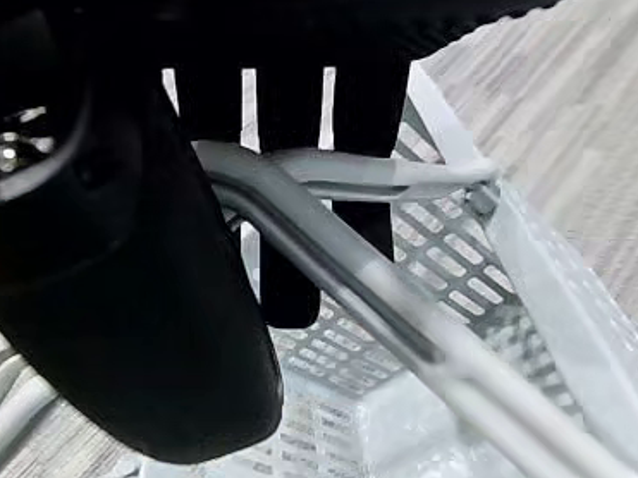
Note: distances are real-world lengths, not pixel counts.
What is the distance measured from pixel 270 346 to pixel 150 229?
1.72 inches

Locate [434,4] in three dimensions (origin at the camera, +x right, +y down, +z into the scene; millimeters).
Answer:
(14, -29, 66)

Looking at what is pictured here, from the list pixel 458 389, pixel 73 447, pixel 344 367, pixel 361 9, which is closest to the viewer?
pixel 361 9

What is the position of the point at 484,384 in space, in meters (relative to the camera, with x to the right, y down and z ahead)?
(0.031, 0.028, 0.105)

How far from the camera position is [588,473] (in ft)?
0.385

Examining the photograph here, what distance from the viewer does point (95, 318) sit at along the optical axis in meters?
0.064

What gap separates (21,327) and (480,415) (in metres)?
0.086

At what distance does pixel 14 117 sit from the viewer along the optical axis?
56 mm

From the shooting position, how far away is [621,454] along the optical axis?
0.157 meters

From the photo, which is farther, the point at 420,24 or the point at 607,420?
the point at 607,420

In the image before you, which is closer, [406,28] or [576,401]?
[406,28]

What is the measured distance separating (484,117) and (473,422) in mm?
953

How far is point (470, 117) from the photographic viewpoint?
3.267 ft

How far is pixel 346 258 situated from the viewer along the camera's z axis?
0.328ft

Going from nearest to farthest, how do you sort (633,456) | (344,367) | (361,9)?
1. (361,9)
2. (633,456)
3. (344,367)

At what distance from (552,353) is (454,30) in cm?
14.1

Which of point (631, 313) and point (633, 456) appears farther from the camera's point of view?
point (631, 313)

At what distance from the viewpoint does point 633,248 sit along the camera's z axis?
2.488ft

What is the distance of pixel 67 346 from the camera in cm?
6.6

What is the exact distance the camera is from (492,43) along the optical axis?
1.138 m

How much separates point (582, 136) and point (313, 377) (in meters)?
0.717

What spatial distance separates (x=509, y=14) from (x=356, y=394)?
14.95 inches

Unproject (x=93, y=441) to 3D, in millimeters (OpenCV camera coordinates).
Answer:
(-315, 282, 700)
